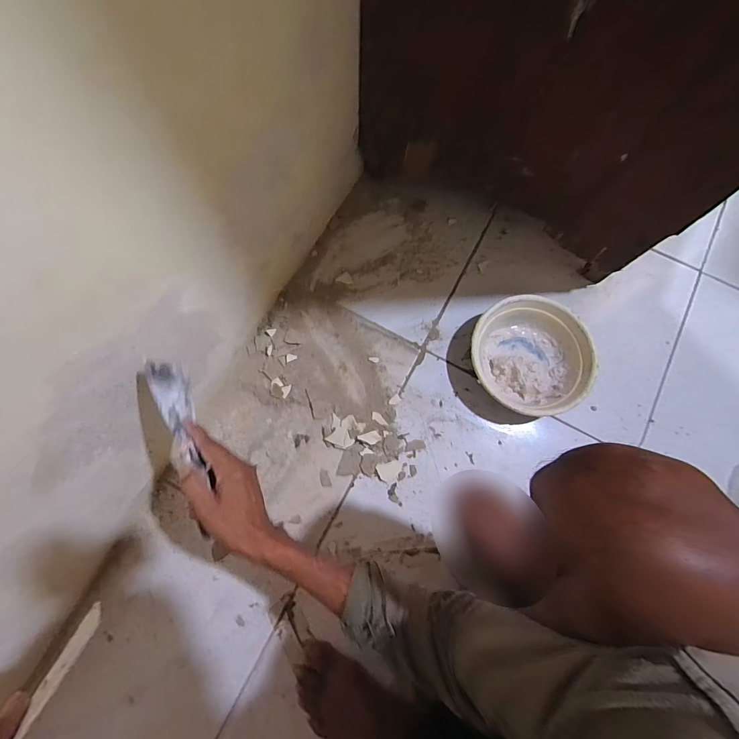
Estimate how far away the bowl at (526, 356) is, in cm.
62.5
